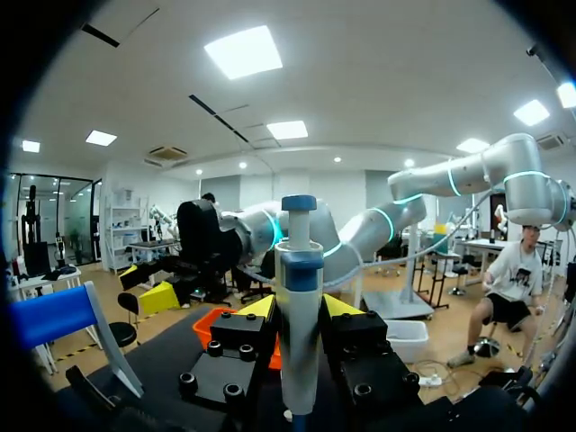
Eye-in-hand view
Is the spot at 270,262 nearer the camera than the spot at 270,211 is? (Y/N)

N

Could you estimate how far the spot at 372,184 is from the camera, in m?

5.08

Give me the depth of the spot at 272,153. Use m.

3.84

Relative to the spot at 401,107, how far back does the spot at 189,167 sit, in m?

2.33

